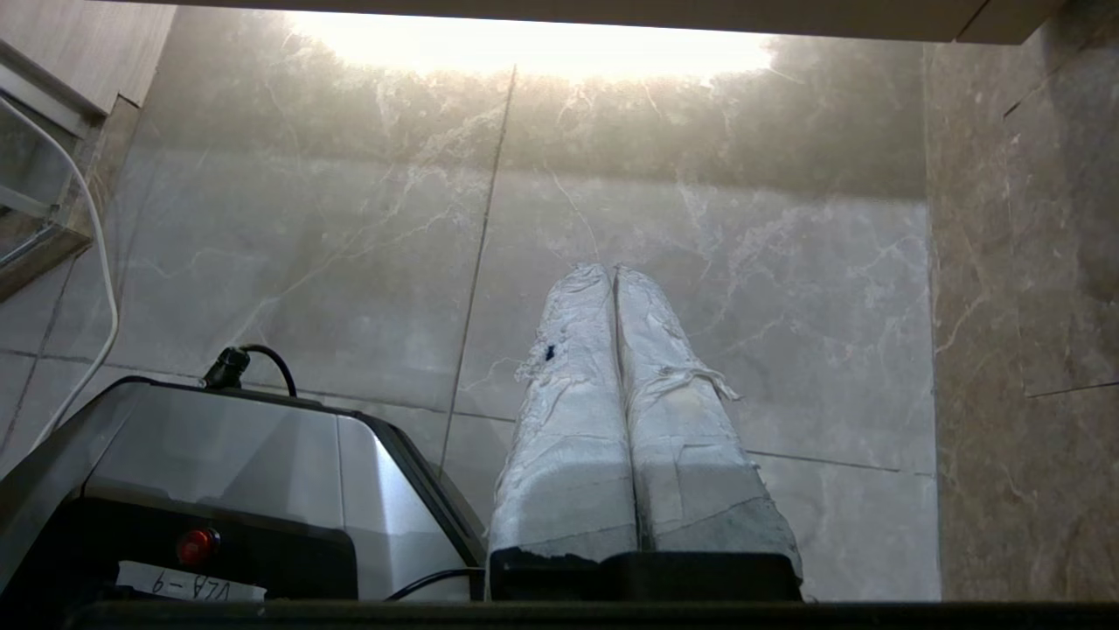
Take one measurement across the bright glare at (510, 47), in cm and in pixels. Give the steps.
Physical size ≈ 68.5 cm
Endpoints: (316, 39), (771, 60)
Apparent size = √((771 − 316)² + (60 − 39)²) = 455 px
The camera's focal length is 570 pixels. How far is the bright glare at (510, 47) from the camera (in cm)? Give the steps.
Distance = focal length × physical size / apparent size = 570 × 68.5 / 455 = 85.8 cm
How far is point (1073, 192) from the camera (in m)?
0.47
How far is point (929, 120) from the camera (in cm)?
73.2
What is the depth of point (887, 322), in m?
0.68
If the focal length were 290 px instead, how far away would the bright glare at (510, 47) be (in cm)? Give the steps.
Distance = focal length × physical size / apparent size = 290 × 68.5 / 455 = 43.7 cm
